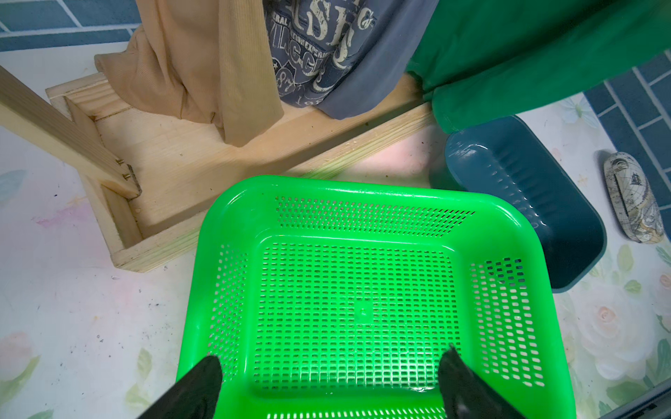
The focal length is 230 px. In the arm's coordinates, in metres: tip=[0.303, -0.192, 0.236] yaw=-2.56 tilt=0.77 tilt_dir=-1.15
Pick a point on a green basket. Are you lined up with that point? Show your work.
Green basket: at (346, 277)
Spot straight below the gripper: (300, 318)
Error right in the picture ≈ 0.060 m
Error up in the picture ≈ 0.049 m
Picture right, in the arm's axes = (cos(yaw), sin(yaw)) = (cos(-2.56), sin(-2.56)) = (-0.836, -0.549)
Picture up, in the arm's axes = (-sin(yaw), cos(yaw)) = (0.549, -0.836)
Move = error right * picture right + error up * picture up = 0.060 * (-0.836, -0.549) + 0.049 * (0.549, -0.836) = (-0.023, -0.074) m
Target = tip + move = (0.303, -0.192) + (-0.023, -0.074) = (0.280, -0.266) m
Length of the move = sqrt((-0.023)^2 + (-0.074)^2) = 0.077 m
Lined up (within 0.02 m)? 0.077 >= 0.02, so no
